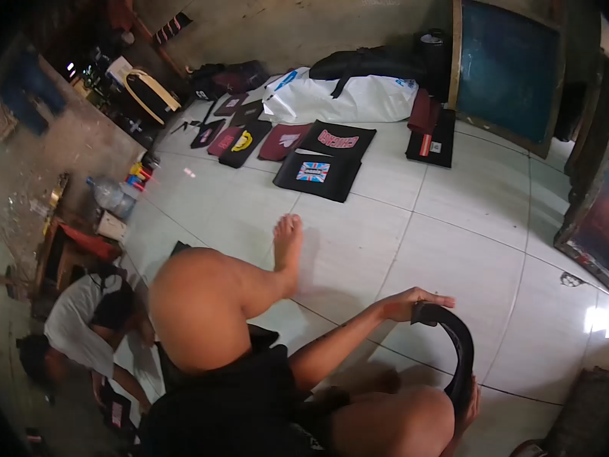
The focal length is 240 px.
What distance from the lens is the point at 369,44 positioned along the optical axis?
0.844m

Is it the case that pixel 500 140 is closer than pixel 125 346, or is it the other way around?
pixel 500 140

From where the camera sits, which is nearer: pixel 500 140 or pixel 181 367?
pixel 181 367

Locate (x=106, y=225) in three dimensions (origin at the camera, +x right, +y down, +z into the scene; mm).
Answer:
(-1331, -28, 1156)

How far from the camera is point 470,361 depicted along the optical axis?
29.3cm

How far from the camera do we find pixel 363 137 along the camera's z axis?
820 millimetres

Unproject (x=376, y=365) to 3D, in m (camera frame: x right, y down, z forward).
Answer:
(0.189, 0.362, 0.522)

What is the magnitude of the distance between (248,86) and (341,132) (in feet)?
2.833

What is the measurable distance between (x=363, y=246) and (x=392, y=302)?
27.1 cm

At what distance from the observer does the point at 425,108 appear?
72.5cm

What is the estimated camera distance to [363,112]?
827mm

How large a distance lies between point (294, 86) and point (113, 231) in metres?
1.449

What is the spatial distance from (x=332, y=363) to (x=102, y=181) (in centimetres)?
185.7

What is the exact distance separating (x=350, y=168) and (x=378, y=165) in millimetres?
101

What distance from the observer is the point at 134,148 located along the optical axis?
4.312 feet

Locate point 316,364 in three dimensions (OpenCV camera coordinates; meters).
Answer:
(0.020, 0.239, 0.362)

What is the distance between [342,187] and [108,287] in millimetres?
1061

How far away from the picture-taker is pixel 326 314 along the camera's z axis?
636mm

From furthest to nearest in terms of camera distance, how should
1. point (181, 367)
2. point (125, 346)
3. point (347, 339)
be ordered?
point (125, 346), point (347, 339), point (181, 367)

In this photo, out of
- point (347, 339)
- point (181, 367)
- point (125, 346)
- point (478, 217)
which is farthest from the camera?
point (125, 346)

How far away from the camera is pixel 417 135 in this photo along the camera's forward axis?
73.5 centimetres

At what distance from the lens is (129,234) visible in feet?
4.175
